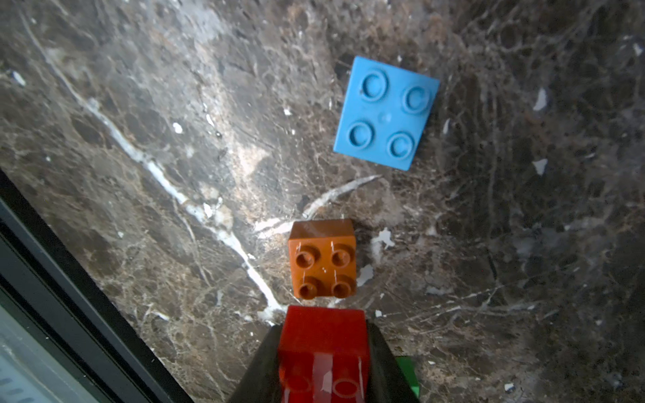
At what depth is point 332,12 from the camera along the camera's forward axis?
9.1 cm

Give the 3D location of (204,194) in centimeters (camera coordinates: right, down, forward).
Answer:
(-6.1, -0.6, 11.9)

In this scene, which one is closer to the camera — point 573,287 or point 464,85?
point 464,85

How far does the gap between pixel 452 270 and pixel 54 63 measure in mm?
218

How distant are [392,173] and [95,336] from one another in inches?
8.70

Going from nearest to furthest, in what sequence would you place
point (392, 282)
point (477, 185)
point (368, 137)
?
1. point (368, 137)
2. point (477, 185)
3. point (392, 282)

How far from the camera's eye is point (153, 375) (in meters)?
0.169

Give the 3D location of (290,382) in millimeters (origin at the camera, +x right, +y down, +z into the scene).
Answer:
(-10, 56, 77)

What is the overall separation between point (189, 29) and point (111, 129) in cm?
6.0

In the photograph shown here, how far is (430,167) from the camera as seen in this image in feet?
0.364

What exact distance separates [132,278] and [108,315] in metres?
0.038

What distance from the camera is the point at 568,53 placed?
0.093 metres

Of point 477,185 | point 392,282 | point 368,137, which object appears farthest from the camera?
point 392,282

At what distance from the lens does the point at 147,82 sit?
102 millimetres

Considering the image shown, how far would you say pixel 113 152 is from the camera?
11.3 centimetres

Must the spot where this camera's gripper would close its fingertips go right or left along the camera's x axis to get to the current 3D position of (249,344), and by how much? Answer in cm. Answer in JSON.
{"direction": "left", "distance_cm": 4.9}

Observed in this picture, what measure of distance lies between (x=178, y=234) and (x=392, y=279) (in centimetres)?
12.5

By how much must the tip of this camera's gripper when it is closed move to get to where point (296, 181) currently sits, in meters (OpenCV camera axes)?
(-0.012, -0.063, 0.020)

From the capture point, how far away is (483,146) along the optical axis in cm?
10.7

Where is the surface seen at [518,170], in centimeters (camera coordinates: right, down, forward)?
(9.7, -1.7, 11.0)

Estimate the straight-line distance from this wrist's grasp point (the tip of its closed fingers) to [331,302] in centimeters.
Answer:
4.7

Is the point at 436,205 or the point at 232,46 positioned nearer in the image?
the point at 232,46

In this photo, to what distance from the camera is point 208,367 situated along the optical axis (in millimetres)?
164

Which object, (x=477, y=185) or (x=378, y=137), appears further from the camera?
(x=477, y=185)

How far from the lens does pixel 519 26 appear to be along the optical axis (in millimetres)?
91

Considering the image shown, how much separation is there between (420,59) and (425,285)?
0.365ft

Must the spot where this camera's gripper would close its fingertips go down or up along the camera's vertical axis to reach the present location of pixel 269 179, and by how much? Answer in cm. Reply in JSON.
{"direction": "up", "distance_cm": 6.4}
